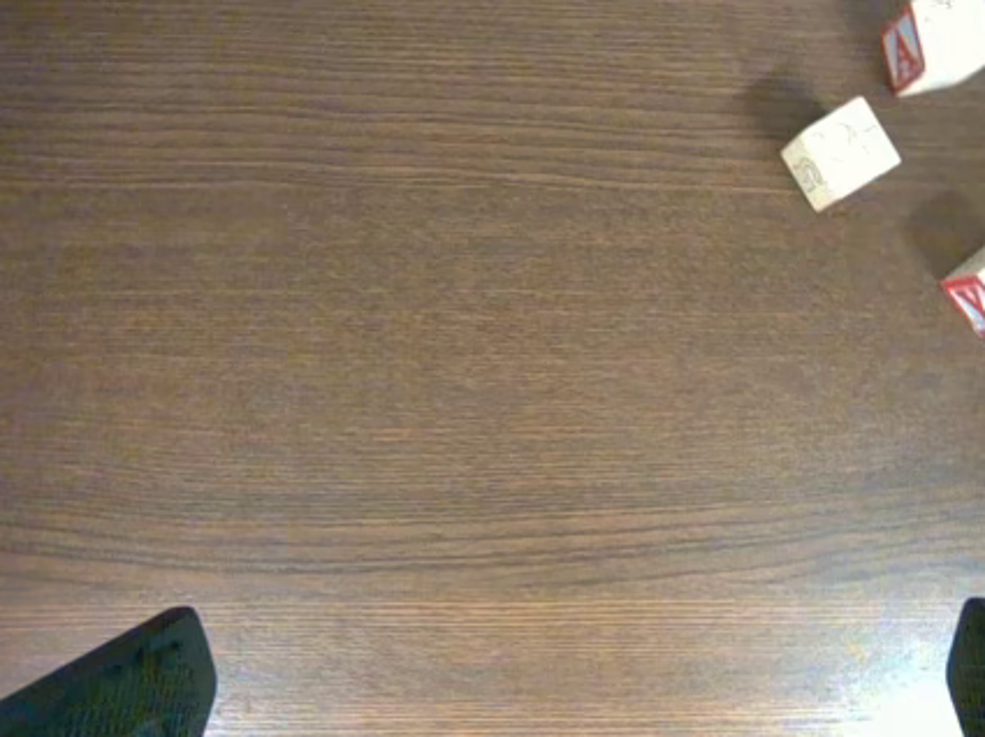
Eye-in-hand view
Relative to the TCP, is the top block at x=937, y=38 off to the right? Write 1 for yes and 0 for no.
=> 1
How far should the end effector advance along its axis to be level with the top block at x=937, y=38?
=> 0.260 m.
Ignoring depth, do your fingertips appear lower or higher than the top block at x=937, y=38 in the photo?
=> Lower.
